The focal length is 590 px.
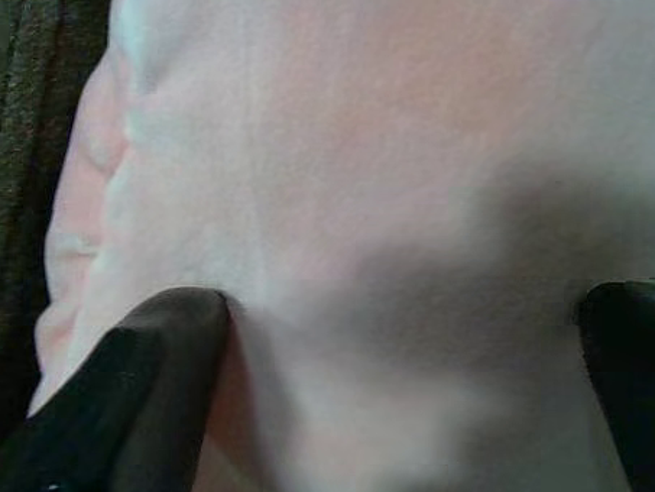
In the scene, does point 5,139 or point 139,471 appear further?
point 5,139

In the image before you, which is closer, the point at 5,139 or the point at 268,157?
the point at 268,157

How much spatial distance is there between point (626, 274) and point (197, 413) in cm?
7.4

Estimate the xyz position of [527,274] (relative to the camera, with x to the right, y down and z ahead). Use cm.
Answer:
(3.3, 0.5, 9.7)

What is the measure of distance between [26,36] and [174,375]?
0.095 m

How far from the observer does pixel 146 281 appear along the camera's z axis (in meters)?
0.108

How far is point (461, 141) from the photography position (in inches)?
3.59

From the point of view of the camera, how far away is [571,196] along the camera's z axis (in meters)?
0.094

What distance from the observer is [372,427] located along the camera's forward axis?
104 mm

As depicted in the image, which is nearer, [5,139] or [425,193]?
[425,193]

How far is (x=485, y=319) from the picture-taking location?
97 mm

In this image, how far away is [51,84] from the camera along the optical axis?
0.138 meters

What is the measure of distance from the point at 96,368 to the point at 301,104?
48mm

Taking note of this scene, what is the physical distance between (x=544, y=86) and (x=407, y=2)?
0.080 ft

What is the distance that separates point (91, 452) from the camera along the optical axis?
6.3 centimetres

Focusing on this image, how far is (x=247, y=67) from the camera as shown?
0.094 m

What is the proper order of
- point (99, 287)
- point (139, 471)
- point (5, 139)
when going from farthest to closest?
point (5, 139), point (99, 287), point (139, 471)

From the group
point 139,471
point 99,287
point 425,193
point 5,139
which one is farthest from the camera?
point 5,139

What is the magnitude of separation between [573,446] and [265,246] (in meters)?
0.066

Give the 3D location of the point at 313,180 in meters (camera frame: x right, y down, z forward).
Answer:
(-0.002, -0.010, 0.095)

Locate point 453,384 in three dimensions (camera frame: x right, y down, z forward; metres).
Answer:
(0.021, 0.024, 0.100)

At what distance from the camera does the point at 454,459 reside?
4.13 inches
